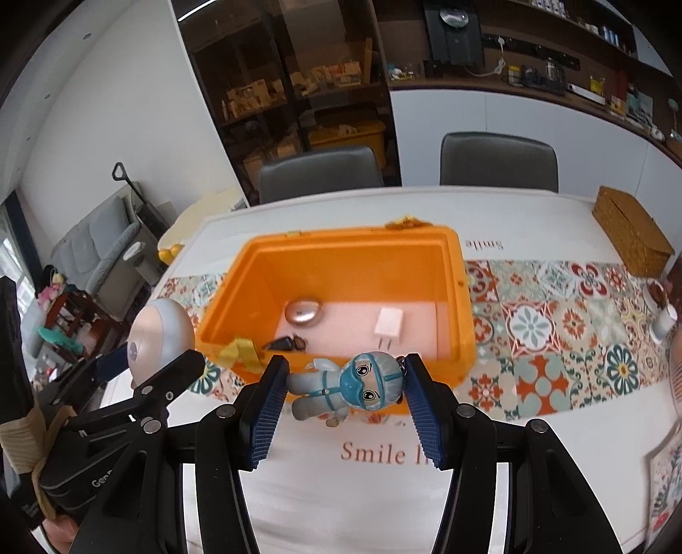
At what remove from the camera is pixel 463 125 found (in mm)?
828

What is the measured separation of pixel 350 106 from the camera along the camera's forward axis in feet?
4.065

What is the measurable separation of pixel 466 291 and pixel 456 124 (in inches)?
38.04

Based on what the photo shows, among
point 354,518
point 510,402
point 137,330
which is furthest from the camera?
point 510,402

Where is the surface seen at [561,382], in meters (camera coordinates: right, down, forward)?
(0.311, 0.128, 0.267)

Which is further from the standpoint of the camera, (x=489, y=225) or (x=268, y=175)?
(x=268, y=175)

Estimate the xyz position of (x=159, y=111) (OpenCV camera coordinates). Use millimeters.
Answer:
(-1264, -1245, 1118)

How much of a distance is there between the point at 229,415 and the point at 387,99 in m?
1.145

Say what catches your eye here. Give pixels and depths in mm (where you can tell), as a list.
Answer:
- wicker box (631,237)
- white charger plug (389,326): 356 mm
- small blue-suited medic figurine (341,386): 107 mm
- patterned runner (554,324): 323 mm
- cup (665,324)

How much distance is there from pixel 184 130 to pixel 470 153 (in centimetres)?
172.9

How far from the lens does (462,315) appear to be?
0.220m

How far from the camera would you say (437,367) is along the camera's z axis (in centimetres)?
19.3

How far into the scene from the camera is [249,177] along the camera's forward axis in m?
1.307

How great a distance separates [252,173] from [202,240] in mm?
759

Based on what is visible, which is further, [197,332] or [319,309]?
[319,309]

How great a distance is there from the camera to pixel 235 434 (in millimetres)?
71

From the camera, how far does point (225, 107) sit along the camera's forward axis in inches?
39.45

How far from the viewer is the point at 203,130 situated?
50.56 inches
